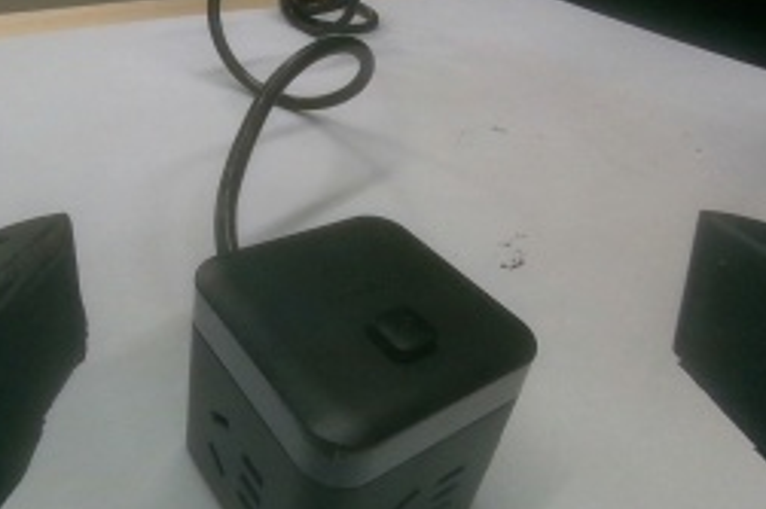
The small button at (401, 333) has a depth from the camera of 13cm.
